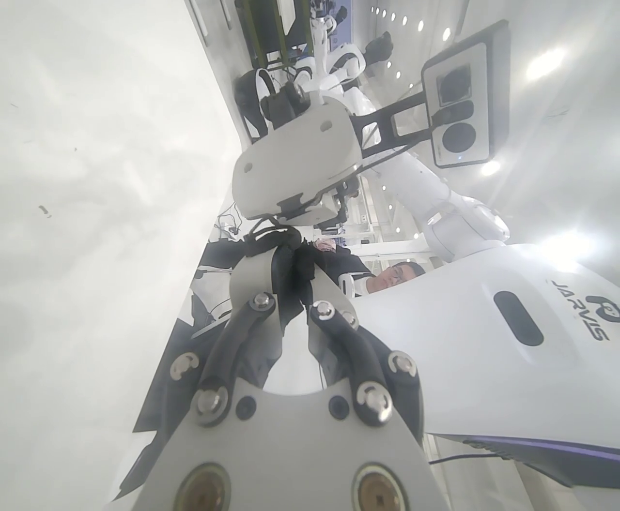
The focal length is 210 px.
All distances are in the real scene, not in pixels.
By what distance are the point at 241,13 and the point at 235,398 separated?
3329 mm

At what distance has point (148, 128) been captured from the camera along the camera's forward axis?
0.33 m

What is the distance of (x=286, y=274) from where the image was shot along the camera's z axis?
121 mm

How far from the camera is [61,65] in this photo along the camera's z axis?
0.753 feet

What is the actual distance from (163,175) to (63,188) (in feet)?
0.48

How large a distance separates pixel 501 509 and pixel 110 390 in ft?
18.03

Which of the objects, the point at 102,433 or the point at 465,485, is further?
the point at 465,485

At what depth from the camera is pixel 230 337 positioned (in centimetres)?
7.9

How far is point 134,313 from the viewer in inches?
11.26

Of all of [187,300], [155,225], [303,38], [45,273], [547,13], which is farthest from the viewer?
[547,13]

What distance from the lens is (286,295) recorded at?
119 mm

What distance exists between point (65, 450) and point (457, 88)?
1.423 ft

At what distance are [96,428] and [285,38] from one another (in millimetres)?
2994

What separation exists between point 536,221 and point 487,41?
194.92 inches

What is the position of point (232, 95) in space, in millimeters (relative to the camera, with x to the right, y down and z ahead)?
(-632, -1520, 2067)

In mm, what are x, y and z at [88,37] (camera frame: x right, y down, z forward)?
(-252, -259, 259)

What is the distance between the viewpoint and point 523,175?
3.48 metres

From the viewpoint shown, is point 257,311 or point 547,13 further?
point 547,13

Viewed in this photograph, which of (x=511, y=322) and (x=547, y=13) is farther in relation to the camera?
(x=547, y=13)

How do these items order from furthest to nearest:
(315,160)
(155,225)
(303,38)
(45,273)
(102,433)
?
(303,38), (155,225), (102,433), (45,273), (315,160)

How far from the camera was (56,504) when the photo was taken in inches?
7.86

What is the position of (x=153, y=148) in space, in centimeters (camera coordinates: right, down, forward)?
(-22.8, -16.5, 33.9)

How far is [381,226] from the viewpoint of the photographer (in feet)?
18.11
